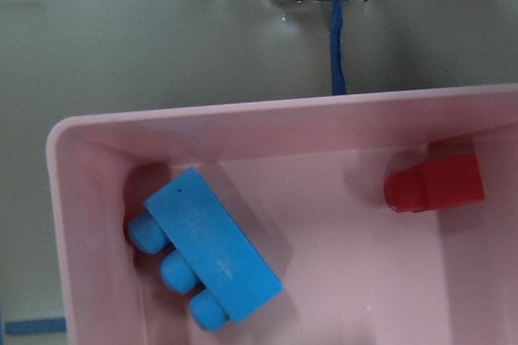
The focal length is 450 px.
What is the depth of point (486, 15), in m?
0.322
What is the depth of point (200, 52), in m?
0.309
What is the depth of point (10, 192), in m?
0.300
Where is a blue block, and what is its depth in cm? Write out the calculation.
Pixel: (186, 217)
Opposite edges: (155, 193), (247, 316)
Size in pixels = √((247 - 155)² + (316 - 193)²) = 154 px
Actual size ≈ 9.3 cm
Distance = focal length · actual size / size in pixels = 450 · 9.3 / 154 = 27.2 cm
